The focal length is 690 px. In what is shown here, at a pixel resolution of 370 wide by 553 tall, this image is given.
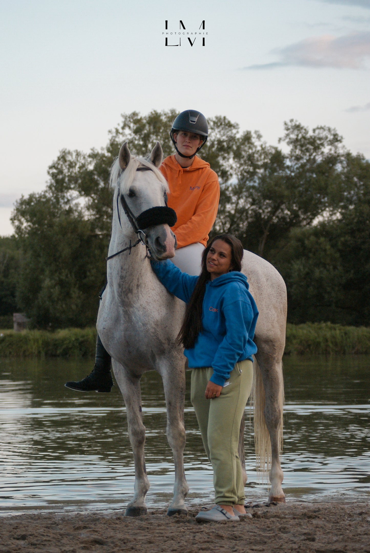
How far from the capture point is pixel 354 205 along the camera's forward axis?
141 feet

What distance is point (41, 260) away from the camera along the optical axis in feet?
130

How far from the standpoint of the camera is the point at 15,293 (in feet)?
144

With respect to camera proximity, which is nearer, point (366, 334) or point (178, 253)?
point (178, 253)

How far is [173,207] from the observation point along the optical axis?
18.1 ft

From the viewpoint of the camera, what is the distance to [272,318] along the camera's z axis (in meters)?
5.76

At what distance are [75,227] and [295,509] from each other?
3548 centimetres

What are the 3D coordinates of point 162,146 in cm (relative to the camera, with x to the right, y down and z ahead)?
(-133, -777, 4091)

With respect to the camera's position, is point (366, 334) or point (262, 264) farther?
point (366, 334)

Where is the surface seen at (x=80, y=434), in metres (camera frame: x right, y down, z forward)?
(-1.37, 2.07, 9.00)

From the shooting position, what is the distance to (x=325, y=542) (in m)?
3.72

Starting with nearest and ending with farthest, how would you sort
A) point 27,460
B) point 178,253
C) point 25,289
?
point 178,253
point 27,460
point 25,289

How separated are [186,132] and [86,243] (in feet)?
115

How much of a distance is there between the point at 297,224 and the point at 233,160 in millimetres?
7064

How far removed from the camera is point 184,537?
12.9ft

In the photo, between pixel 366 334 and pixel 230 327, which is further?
pixel 366 334

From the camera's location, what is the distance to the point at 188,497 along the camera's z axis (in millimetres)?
5543

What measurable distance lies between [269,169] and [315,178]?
11.2 feet

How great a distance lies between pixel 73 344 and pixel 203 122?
2499 centimetres

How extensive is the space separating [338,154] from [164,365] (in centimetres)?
4894

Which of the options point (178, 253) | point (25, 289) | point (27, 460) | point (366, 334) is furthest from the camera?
point (25, 289)

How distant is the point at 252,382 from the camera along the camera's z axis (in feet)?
17.0

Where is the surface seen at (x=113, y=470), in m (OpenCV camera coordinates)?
(-0.70, 1.90, 6.72)
